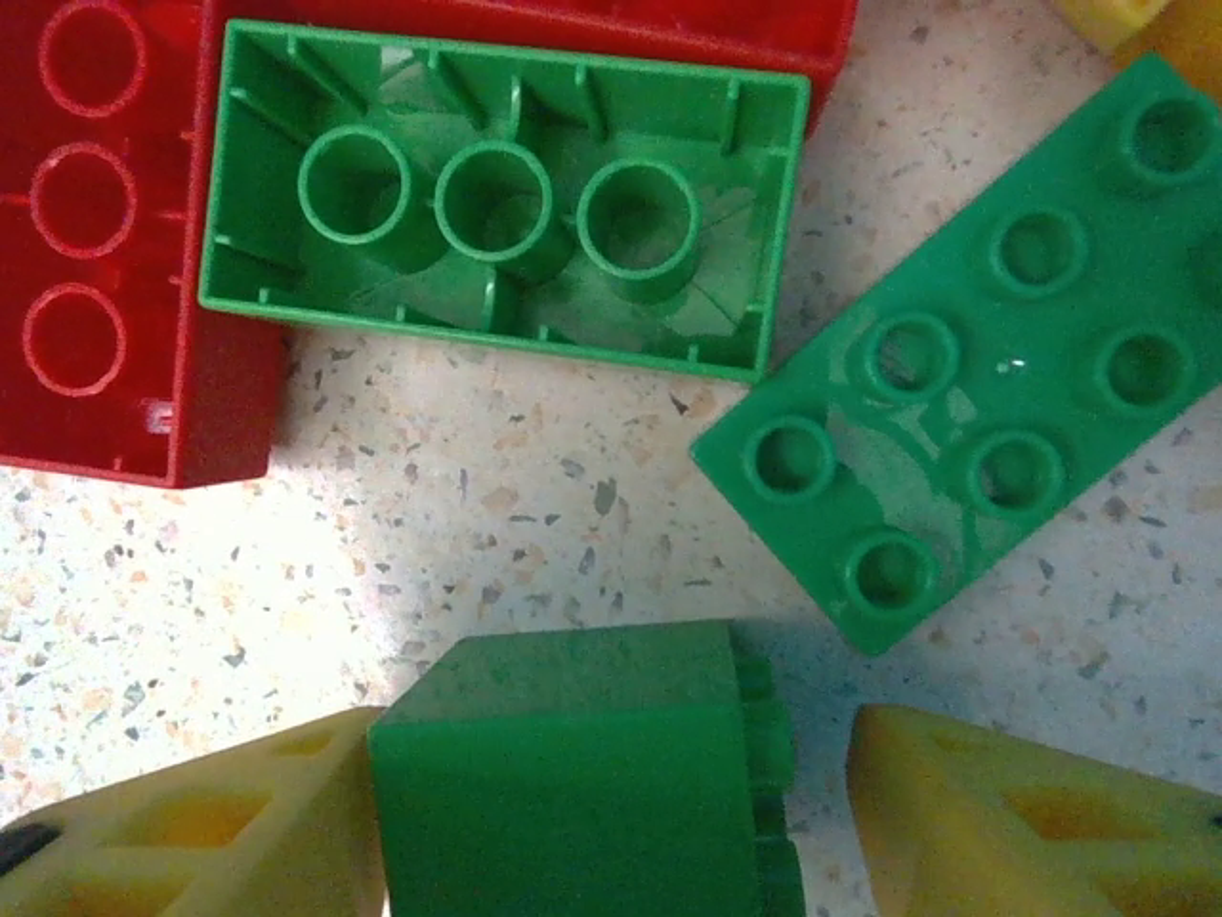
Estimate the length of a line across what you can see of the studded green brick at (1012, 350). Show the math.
Real size ≈ 3.1 cm
Edges: (922, 245), (1113, 467)
Size in the image = √((1113 − 922)² + (467 − 245)²) = 293 px
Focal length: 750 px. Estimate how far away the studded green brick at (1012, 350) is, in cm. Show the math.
Distance = focal length × real size / size in the image = 750 × 3.1 / 293 = 7.9 cm
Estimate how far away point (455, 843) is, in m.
0.074
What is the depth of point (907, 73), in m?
0.095
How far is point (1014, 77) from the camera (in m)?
0.094
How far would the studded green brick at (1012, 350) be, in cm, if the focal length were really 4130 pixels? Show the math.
Distance = focal length × real size / size in the image = 4130 × 3.1 / 293 = 43.7 cm
